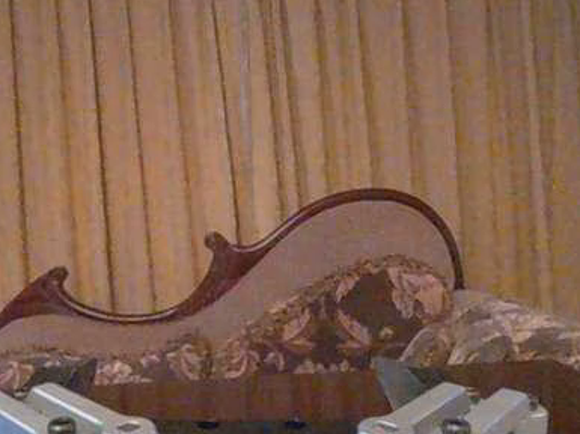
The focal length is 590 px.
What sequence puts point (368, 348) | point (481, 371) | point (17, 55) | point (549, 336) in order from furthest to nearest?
point (17, 55) → point (368, 348) → point (549, 336) → point (481, 371)

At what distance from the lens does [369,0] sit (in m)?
2.575

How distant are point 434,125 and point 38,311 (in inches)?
69.17

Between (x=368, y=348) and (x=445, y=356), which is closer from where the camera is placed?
(x=445, y=356)

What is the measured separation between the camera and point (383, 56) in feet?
8.464

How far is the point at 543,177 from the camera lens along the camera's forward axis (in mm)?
2610

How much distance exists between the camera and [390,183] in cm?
258.1

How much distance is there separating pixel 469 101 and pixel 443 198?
0.418 m

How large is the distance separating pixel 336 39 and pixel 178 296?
4.216 ft

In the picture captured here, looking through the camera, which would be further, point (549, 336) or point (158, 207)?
point (158, 207)

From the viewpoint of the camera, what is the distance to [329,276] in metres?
1.785

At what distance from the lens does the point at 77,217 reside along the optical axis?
8.074ft

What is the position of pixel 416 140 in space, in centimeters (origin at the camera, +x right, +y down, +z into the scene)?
(52.4, -32.1, 259.2)

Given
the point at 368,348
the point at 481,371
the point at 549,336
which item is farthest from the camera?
the point at 368,348

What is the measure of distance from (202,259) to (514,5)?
5.536 feet

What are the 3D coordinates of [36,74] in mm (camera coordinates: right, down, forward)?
(-1092, -620, 2438)

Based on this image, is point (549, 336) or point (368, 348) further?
point (368, 348)

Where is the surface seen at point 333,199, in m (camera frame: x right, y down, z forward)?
(0.141, -0.058, 2.027)

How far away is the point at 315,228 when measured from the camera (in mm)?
1999

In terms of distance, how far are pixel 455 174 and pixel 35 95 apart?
1826mm

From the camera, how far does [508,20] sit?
261.7 centimetres

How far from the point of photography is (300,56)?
254.6 centimetres

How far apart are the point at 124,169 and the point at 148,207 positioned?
19.3 centimetres
